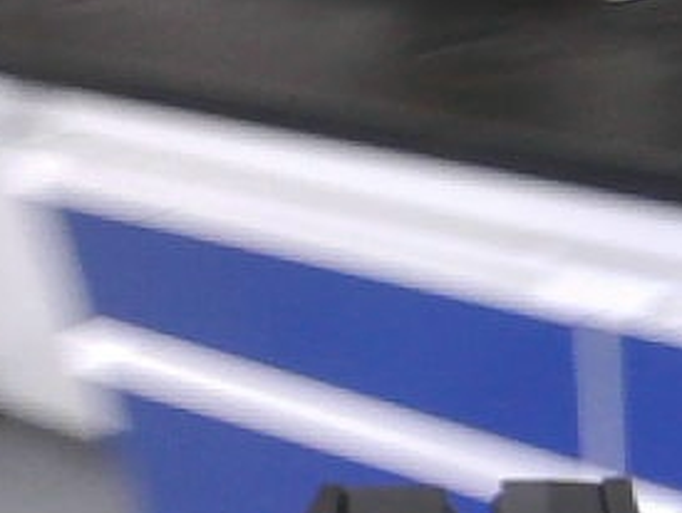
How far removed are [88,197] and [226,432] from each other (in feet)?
0.572

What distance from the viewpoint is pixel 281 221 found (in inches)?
26.78

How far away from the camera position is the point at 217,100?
659 mm

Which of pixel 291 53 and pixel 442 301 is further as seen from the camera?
pixel 291 53

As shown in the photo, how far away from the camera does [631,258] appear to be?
1.811 feet

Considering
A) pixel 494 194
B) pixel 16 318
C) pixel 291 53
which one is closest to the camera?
pixel 494 194

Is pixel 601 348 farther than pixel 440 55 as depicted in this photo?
No

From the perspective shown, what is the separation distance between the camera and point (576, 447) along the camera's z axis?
641 mm

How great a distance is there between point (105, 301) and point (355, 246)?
223 millimetres

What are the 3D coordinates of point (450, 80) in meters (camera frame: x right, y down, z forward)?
(0.056, -0.090, 0.621)

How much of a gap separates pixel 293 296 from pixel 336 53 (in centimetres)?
14.0

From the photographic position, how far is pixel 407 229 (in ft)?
2.061

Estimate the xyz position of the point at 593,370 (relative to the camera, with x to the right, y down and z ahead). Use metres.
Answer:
(0.127, 0.057, 0.606)

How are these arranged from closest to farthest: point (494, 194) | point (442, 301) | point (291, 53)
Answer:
point (494, 194) < point (442, 301) < point (291, 53)

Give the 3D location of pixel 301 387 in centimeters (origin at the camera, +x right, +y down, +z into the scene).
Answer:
(-2.4, 7.9, 74.5)

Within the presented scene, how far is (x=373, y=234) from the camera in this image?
643mm

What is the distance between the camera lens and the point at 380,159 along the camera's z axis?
60.9 centimetres

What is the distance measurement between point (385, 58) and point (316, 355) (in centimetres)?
18.1

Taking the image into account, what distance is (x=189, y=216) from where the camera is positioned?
72.3 cm

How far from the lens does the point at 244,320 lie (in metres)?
0.743

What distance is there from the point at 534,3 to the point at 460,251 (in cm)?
17.2

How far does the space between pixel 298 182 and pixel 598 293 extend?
0.174 m

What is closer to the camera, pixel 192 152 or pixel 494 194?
pixel 494 194
